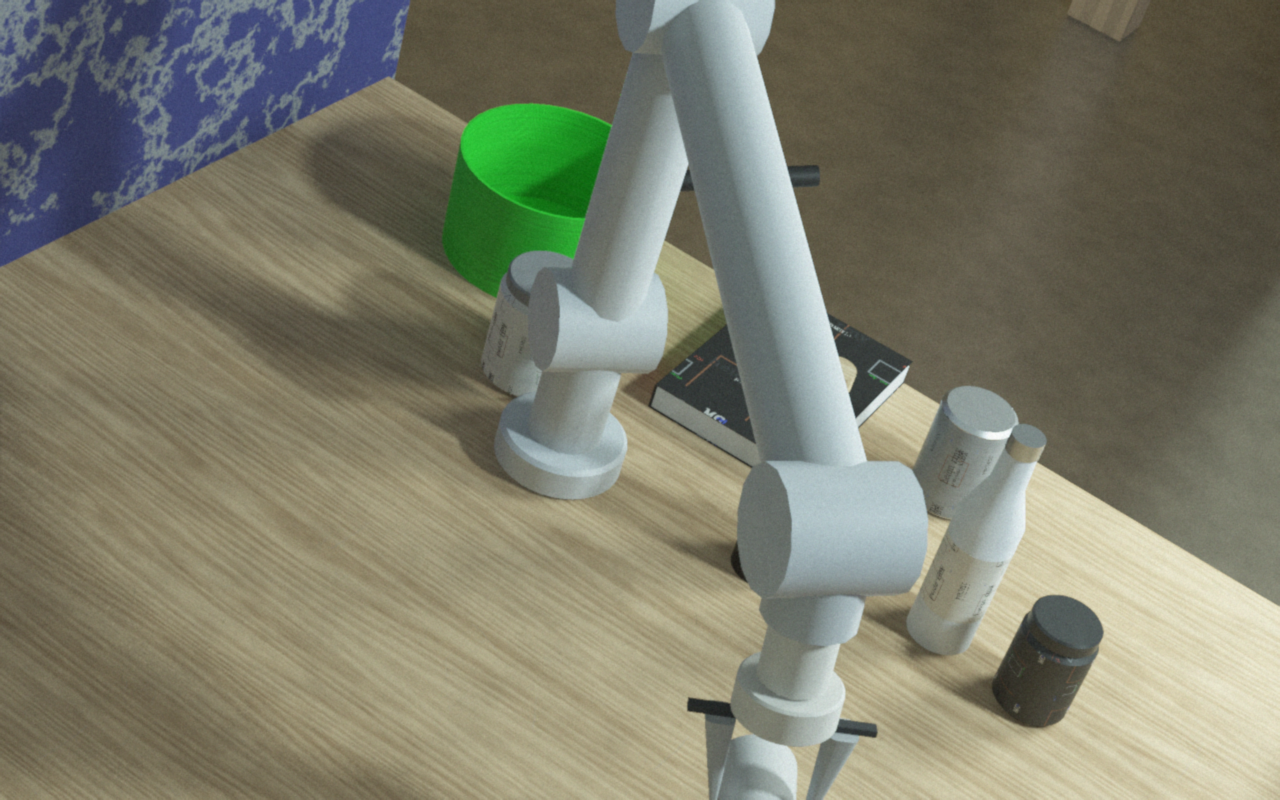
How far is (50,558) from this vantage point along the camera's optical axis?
5.749 ft

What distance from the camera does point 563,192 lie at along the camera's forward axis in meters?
2.302

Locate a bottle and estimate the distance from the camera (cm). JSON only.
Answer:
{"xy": [976, 550], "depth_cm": 184.6}

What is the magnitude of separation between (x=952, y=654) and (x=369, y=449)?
1.787 feet

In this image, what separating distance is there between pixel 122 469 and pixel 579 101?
6.629 ft

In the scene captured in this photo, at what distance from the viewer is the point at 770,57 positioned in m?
4.044

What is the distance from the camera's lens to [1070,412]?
340.2 cm

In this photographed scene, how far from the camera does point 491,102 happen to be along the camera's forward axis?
3688 millimetres

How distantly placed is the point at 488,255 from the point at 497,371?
153mm

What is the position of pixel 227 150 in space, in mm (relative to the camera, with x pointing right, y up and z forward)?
(-420, 254, 2234)

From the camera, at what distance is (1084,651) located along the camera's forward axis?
1.823m

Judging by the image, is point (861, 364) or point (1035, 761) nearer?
point (1035, 761)

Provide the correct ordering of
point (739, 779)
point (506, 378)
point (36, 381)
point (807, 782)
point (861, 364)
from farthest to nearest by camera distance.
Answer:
point (861, 364) → point (506, 378) → point (36, 381) → point (807, 782) → point (739, 779)

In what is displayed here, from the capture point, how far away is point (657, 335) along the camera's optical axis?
1.875 metres

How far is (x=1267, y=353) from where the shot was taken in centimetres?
367.4

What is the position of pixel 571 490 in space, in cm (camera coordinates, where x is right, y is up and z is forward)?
(-6.1, -8.0, 194.7)

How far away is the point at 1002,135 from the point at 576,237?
207.9cm

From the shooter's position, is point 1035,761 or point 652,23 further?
point 1035,761
